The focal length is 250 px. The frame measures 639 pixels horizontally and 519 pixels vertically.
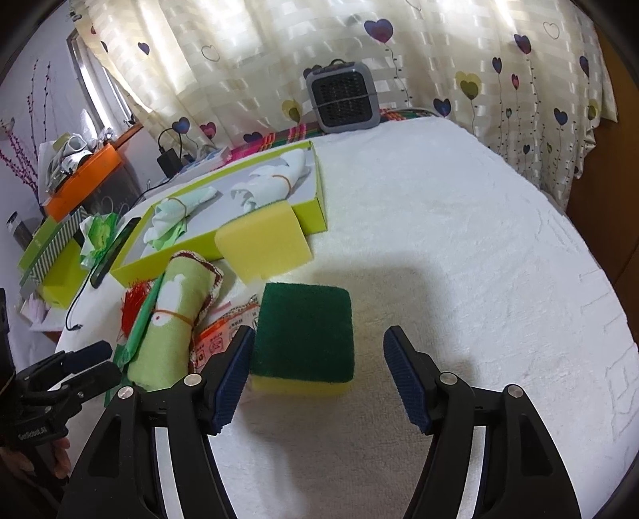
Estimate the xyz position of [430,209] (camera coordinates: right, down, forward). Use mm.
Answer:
(98, -51, 193)

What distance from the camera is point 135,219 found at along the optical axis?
37.0 cm

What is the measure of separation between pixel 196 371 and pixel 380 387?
0.116 m

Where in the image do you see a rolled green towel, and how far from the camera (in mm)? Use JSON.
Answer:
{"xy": [172, 319], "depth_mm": 139}

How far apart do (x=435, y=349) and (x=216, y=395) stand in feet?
0.363

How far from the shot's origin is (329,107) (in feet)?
1.201

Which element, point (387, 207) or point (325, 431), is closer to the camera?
point (325, 431)

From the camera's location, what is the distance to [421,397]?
6.7cm

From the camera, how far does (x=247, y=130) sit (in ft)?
1.689

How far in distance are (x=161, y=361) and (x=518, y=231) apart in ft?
0.899

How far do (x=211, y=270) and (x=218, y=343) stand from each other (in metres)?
0.061

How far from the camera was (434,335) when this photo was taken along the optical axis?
0.125 m

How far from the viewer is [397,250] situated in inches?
6.85

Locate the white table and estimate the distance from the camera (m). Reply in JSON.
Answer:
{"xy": [479, 240], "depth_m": 0.157}

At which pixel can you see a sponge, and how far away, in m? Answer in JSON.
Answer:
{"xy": [304, 335], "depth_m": 0.114}

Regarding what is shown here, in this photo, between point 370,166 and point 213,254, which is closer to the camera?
point 213,254

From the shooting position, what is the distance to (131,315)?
209 mm

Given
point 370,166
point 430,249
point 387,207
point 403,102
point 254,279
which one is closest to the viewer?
point 430,249

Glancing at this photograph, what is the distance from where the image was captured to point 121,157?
516 millimetres

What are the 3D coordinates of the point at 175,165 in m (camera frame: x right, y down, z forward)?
(-0.350, -0.252, 0.491)
